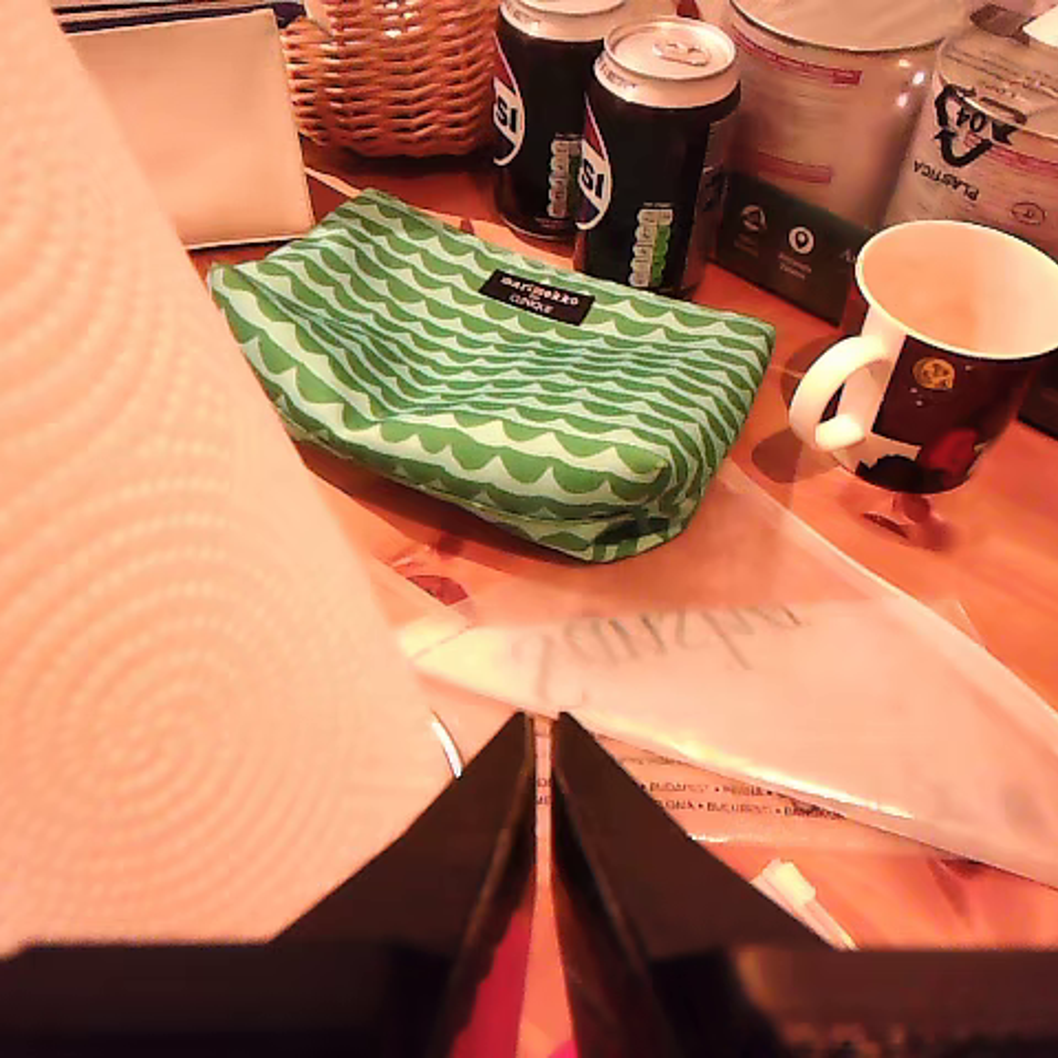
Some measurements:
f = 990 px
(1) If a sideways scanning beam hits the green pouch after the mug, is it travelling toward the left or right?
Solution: left
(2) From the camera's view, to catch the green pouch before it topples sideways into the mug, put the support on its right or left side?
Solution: right
